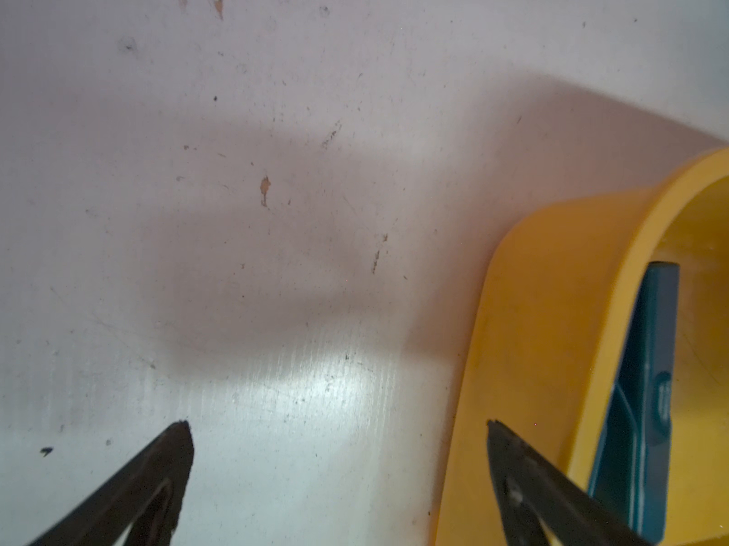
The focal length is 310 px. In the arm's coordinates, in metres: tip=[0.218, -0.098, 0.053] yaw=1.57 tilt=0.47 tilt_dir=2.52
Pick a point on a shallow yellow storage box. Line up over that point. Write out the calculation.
Shallow yellow storage box: pixel (568, 264)
Where the gripper would land: (307, 379)
Error right in the image ~ 0.074 m
Error up in the image ~ 0.051 m
Image right, in the arm's axes = (cos(yaw), sin(yaw)) = (cos(1.57), sin(1.57)) = (0.001, 1.000)
Image up, in the arm's axes = (-sin(yaw), cos(yaw)) = (-1.000, 0.001)
Move = error right * image right + error up * image up = 0.074 * (0.001, 1.000) + 0.051 * (-1.000, 0.001) = (-0.051, 0.074) m
Goal = tip + move = (0.218, -0.098) + (-0.051, 0.074) = (0.167, -0.024) m
Distance to move = sqrt((-0.051)**2 + 0.074**2) = 0.090 m
Lined up to begin with (within 0.02 m)? 0.090 >= 0.02, so no
